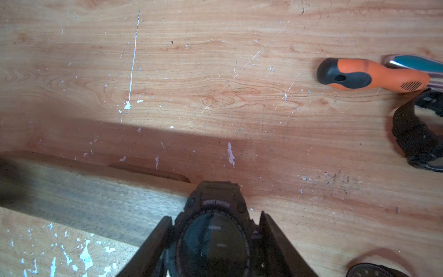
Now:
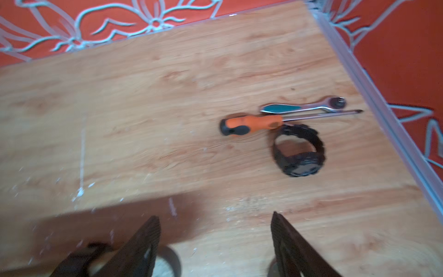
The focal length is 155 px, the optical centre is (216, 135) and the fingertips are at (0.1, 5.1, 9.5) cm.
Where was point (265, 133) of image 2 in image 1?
[382, 97]
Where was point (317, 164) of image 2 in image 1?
out of view
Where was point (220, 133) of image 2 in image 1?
[314, 80]
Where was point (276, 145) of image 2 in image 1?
[415, 116]
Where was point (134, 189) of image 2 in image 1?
[187, 120]
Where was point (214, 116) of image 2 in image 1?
[307, 55]
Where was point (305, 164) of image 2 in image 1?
out of view
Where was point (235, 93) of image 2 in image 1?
[347, 30]
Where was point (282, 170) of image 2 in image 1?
[404, 154]
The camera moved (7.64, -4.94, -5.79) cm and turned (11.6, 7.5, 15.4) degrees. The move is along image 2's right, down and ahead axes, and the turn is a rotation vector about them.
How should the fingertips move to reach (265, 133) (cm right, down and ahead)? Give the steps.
Match in image 1: (382, 97)
Lens distortion: small
With the camera's turn undone = (382, 97) rotated by (-11.6, -7.5, -15.4) degrees = (328, 98)
Shift in x = 328 - 265 = 63 px
Pixels from centre = 328 - 216 = 112 px
Depth = (focal length × move right - pixels from centre × move ahead) / shift = (155 × 7.64 - 112 × (-5.79)) / 63 = (1184.2 - (-648.48)) / 63 = 1832.68 / 63 = 29.1 cm
Right of the camera ≈ 9.1 cm
Down from the camera ≈ -0.2 cm
From the fingertips = (right, down, depth) - fingertips = (9.1, -0.2, 29.1) - (0.1, 5.1, 9.5) = (9.0, -5.3, 19.6) cm
Is that point where the fingertips would close? no
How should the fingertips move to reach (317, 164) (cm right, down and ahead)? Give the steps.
Match in image 1: out of view, so can't triangulate
Depth ≈ 21.3 cm
Right of the camera ≈ 13.9 cm
Down from the camera ≈ 3.7 cm
From the fingertips = (right, down, depth) - fingertips = (13.9, 3.7, 21.3) - (0.1, 5.1, 9.5) = (13.8, -1.4, 11.8) cm
Is that point where the fingertips would close? no
